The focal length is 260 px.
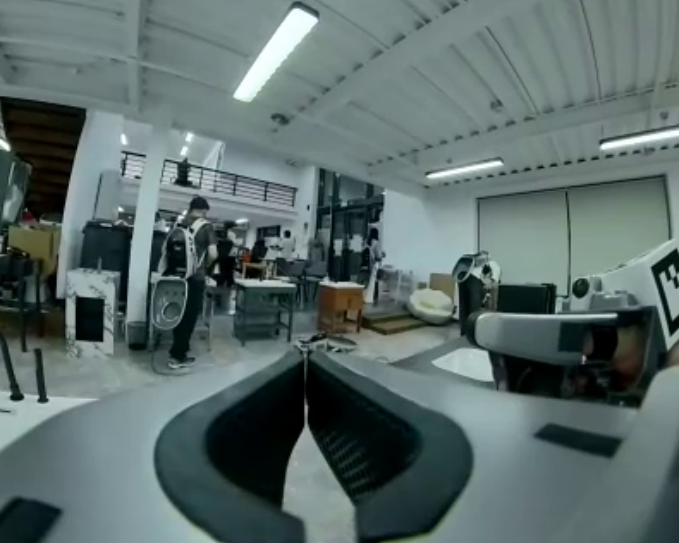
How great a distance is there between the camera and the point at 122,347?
2209 mm

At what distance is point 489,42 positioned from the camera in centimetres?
144.4

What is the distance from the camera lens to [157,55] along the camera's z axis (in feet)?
5.012

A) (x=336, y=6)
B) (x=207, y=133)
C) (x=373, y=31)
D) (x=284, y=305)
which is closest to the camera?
(x=336, y=6)

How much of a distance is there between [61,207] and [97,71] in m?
2.619

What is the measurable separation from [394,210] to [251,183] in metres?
3.229

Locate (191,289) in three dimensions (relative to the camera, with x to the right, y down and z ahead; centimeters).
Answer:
(-135.6, 20.6, 219.5)

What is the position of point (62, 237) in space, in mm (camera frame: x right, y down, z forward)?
(-3041, -229, 1930)

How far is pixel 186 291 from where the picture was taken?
213.8 cm

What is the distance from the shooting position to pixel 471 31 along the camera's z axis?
1189 mm

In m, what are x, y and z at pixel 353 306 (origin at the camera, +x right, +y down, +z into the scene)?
(0.218, 0.556, 4.154)

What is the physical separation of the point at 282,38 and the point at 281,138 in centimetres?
219.9

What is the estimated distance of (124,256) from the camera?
248.3cm

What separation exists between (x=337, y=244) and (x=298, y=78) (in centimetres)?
356.1

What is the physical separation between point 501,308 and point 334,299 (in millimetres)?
2414

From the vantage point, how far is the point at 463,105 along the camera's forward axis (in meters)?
2.403

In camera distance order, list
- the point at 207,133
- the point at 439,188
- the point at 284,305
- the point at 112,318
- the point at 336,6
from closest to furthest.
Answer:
the point at 336,6, the point at 112,318, the point at 207,133, the point at 284,305, the point at 439,188

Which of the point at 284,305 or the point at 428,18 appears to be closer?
the point at 428,18

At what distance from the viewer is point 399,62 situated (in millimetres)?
1626

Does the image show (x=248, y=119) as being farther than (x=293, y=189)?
No

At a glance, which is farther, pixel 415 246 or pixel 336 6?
pixel 415 246

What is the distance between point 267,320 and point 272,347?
1.618 ft

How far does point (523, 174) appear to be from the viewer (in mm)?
4114
